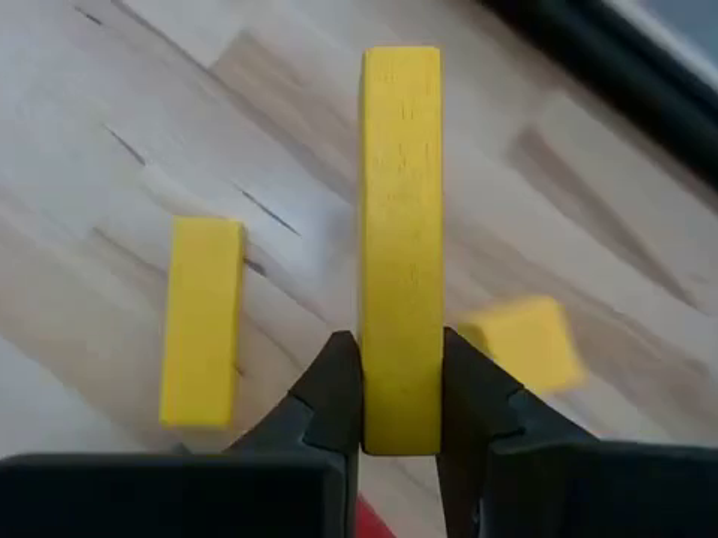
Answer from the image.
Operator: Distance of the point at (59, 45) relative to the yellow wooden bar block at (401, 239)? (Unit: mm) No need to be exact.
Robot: 184 millimeters
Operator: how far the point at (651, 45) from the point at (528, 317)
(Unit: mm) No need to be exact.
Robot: 124 millimeters
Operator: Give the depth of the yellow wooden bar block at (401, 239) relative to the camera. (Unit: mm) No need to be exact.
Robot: 91 millimeters
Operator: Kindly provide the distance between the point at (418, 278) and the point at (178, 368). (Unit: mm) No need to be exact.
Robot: 116 millimeters
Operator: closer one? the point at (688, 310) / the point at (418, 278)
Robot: The point at (418, 278)
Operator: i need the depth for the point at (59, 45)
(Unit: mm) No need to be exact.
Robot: 190 millimeters
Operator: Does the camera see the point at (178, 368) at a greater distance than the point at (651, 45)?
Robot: No
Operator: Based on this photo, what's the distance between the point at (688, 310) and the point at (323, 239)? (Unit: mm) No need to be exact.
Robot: 156 millimeters
